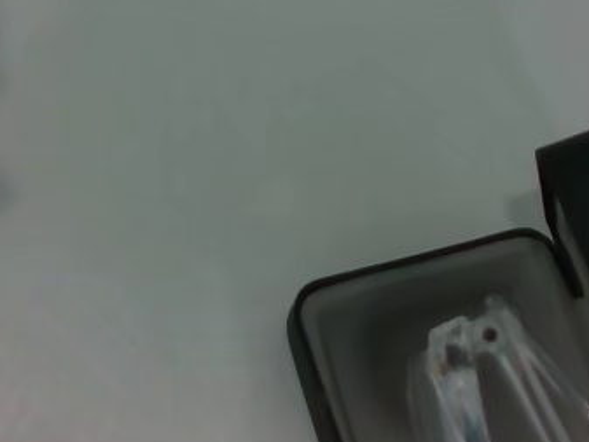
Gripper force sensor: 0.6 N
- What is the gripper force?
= 0.6 N
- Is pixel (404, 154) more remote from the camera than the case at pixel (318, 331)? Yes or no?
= yes
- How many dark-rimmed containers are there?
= Just one
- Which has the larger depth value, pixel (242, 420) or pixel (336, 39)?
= pixel (336, 39)
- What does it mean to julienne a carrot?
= Cut it into thin matchsticks
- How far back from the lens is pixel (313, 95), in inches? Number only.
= 10.7
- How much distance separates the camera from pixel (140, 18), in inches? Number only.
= 10.6
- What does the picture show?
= A dark-rimmed grey container with something clear and shiny in it sits on a pale surface, beside a black object at the right edge.
